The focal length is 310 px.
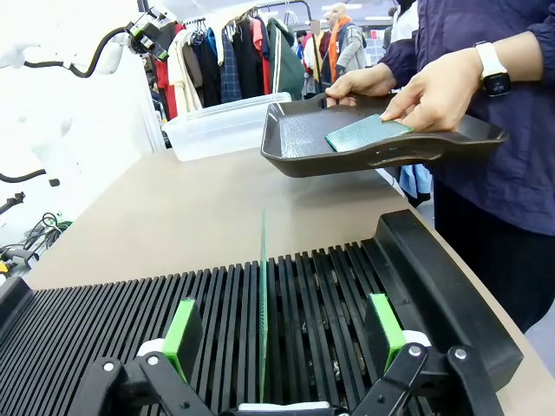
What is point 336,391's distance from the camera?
158mm

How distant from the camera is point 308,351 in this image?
0.638 feet

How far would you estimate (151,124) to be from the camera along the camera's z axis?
2.05 meters

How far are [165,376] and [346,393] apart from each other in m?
0.12

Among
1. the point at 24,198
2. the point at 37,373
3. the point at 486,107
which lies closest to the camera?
the point at 37,373

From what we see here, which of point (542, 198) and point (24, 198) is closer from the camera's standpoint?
point (542, 198)

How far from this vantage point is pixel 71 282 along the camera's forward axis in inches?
13.42

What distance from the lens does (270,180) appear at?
535 millimetres

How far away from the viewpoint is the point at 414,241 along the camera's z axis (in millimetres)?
231

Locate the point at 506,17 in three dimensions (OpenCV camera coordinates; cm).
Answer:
(29.4, -25.4, 26.2)

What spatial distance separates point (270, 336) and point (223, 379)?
0.05 m

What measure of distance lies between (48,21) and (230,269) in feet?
3.22

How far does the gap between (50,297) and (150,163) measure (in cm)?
62.2

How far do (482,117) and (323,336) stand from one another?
0.35 meters

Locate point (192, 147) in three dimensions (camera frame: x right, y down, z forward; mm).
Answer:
(-212, -167, 739)

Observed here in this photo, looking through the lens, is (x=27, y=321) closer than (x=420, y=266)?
No

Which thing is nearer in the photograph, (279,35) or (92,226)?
(92,226)

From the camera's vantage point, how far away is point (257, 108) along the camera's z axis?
68.4cm

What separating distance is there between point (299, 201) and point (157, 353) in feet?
1.17

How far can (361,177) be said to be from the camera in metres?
0.48

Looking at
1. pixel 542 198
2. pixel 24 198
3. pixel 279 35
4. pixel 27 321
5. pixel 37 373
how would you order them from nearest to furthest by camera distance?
pixel 37 373 < pixel 27 321 < pixel 542 198 < pixel 24 198 < pixel 279 35

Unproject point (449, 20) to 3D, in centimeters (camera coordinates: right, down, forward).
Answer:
(25.4, -28.9, 34.8)

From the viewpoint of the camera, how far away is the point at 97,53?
2.173 feet
